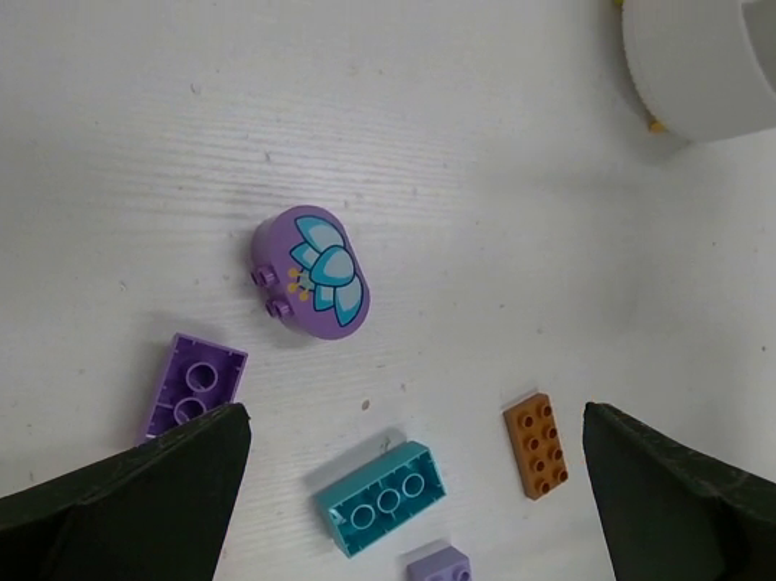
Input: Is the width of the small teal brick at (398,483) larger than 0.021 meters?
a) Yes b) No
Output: a)
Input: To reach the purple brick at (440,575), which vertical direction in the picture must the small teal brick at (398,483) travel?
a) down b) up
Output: a)
